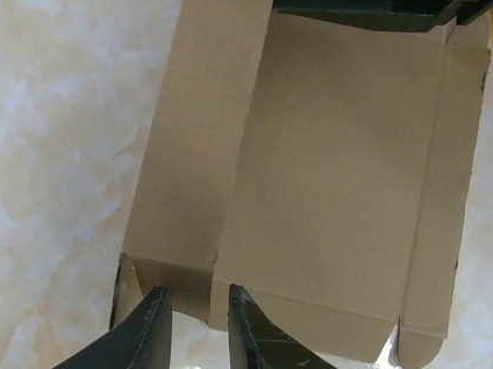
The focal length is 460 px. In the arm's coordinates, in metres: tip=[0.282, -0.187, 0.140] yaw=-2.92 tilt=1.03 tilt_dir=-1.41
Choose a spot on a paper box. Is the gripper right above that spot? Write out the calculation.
Paper box: pixel (307, 169)
Going straight down, the gripper lands at: (198, 298)
Error right in the image: about 0.079 m
Error up in the image: about 0.083 m
Image right, in the arm's axes = (cos(yaw), sin(yaw)) = (cos(-2.92), sin(-2.92)) = (-0.976, -0.220)
Image up, in the arm's axes = (-sin(yaw), cos(yaw)) = (0.220, -0.976)
Move = error right * image right + error up * image up = 0.079 * (-0.976, -0.220) + 0.083 * (0.220, -0.976) = (-0.059, -0.098) m
Target = tip + move = (0.282, -0.187) + (-0.059, -0.098) = (0.223, -0.285) m
Distance to move = sqrt((-0.059)^2 + (-0.098)^2) = 0.114 m
Lined up (within 0.02 m)? 0.114 >= 0.02, so no
